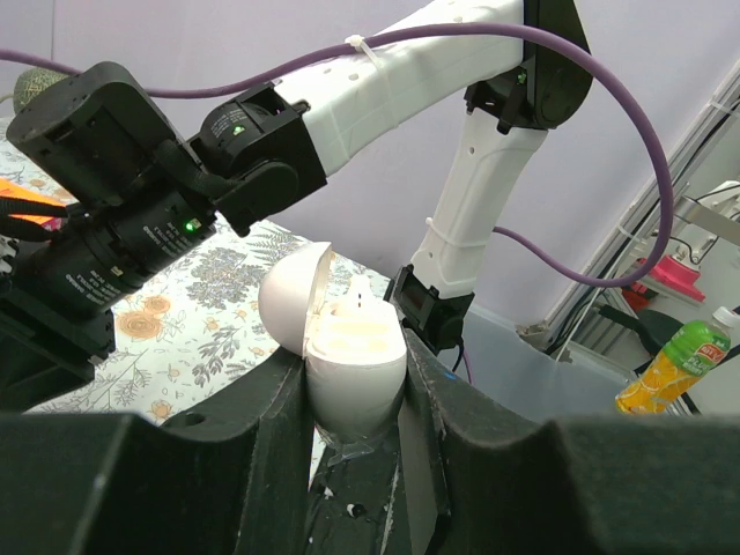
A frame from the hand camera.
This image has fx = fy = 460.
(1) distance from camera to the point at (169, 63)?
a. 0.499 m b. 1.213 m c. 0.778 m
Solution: c
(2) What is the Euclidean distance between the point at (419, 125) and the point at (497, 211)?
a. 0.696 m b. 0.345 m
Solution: b
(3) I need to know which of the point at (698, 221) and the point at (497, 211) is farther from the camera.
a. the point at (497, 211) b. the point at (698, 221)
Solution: b
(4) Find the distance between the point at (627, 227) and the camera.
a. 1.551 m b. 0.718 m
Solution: b
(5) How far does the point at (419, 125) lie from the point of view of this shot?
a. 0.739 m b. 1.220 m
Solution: a
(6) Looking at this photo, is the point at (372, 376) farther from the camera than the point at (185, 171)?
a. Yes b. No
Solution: b
